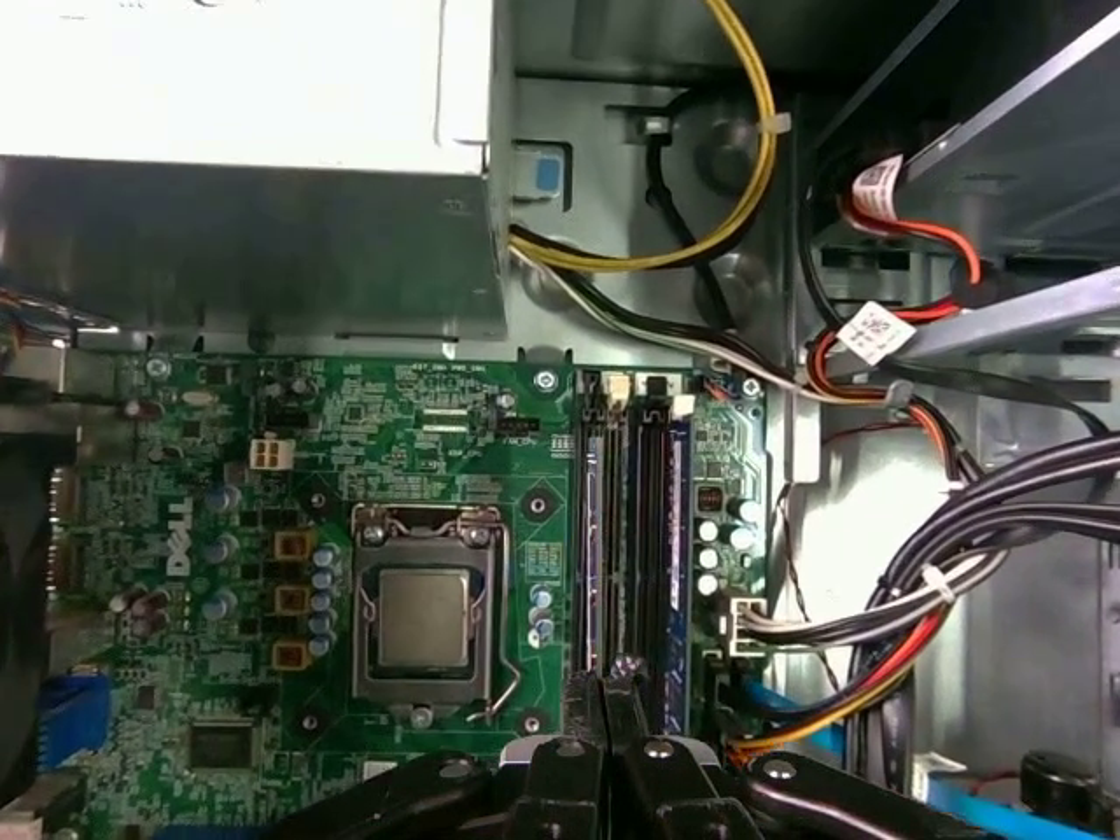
> Looking at the gripper camera image, is the CPU socket at (429, 560) narrower than 6.3 cm? (yes/no)
yes
> As seen in the frame, should the CPU socket at (429, 560) be carried up or down to reach the white tag at (877, 331)?
up
> Does the CPU socket at (429, 560) appear to the left or to the right of the white tag at (877, 331) in the frame?
left
